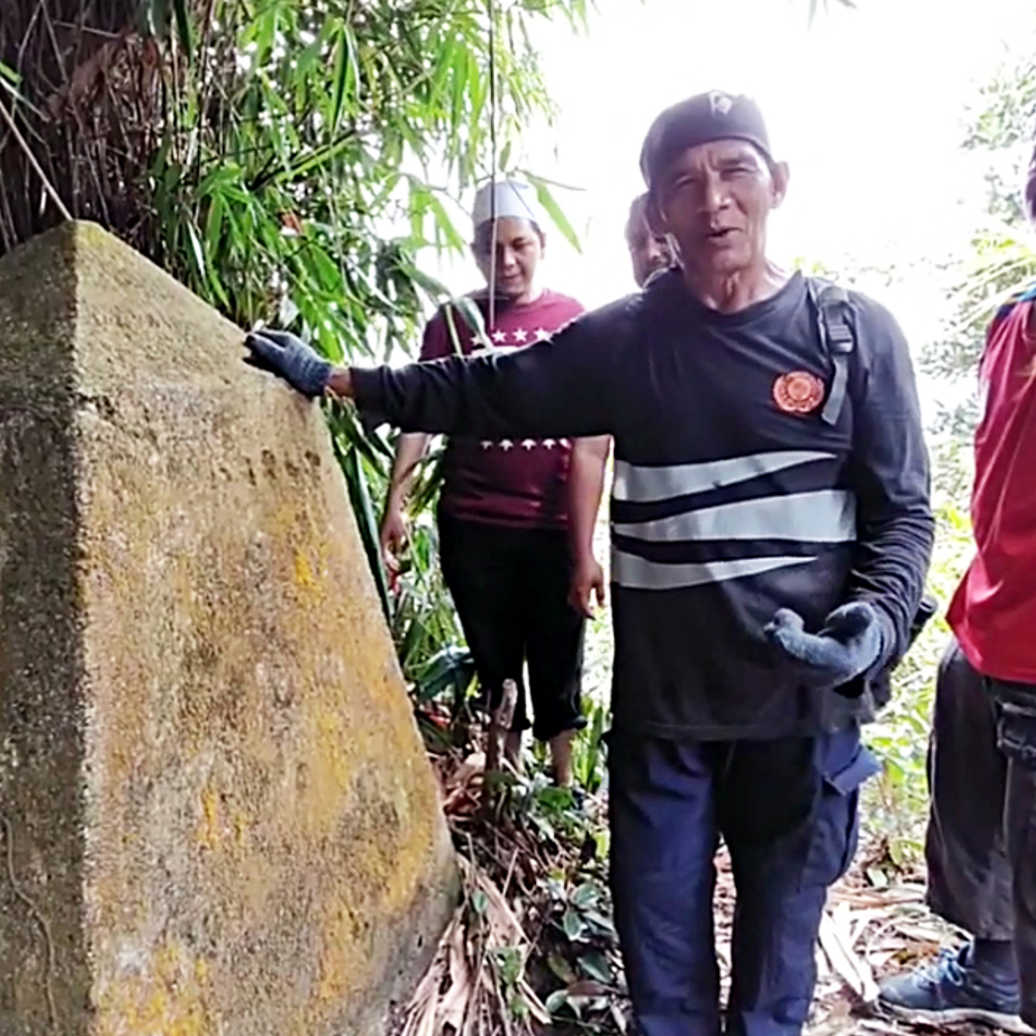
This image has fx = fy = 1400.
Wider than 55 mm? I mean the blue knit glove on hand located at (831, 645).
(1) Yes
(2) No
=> 1
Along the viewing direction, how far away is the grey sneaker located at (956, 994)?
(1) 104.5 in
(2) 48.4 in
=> 1
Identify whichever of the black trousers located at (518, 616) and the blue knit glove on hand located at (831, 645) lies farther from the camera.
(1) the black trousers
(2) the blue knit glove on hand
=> 1
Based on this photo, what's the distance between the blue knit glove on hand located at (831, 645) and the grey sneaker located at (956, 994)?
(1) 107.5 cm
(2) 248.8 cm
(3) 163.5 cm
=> 1
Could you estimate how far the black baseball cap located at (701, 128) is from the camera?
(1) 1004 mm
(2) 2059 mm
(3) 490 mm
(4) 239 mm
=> 2
